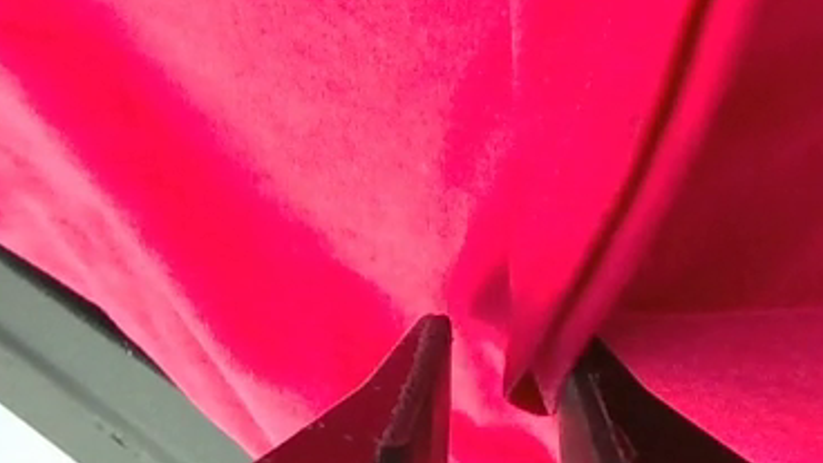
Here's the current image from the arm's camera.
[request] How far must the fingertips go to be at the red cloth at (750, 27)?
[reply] Around 7.1cm.
